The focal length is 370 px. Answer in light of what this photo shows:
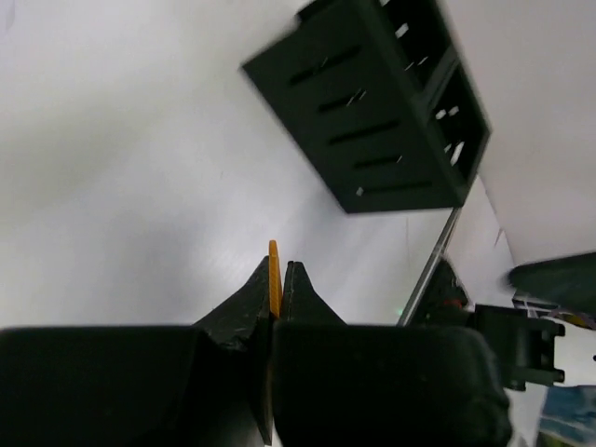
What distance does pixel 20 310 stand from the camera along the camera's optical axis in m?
0.208

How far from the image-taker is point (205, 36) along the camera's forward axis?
0.294 m

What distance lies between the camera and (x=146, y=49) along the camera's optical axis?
0.261m

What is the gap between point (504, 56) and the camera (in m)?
0.496

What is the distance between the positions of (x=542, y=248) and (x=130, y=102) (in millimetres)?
711

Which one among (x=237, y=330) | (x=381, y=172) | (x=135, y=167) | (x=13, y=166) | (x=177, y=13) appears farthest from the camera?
(x=381, y=172)

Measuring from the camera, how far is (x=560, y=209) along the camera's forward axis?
1.961ft

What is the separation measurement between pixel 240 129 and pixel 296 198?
3.31 inches

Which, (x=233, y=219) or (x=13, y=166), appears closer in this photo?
(x=13, y=166)

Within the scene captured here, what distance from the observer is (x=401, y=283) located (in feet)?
1.551

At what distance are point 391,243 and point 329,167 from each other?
0.157 meters

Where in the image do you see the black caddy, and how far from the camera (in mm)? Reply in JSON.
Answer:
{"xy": [382, 112], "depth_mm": 275}

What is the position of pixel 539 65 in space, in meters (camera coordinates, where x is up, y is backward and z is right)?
(0.214, -0.480, 0.321)

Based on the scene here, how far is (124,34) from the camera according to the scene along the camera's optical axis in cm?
25.1

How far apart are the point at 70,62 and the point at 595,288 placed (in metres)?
0.308

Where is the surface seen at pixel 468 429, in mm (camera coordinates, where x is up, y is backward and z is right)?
(-16, -28, 13)

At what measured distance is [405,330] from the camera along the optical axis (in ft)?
0.112

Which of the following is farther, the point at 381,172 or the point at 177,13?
the point at 381,172
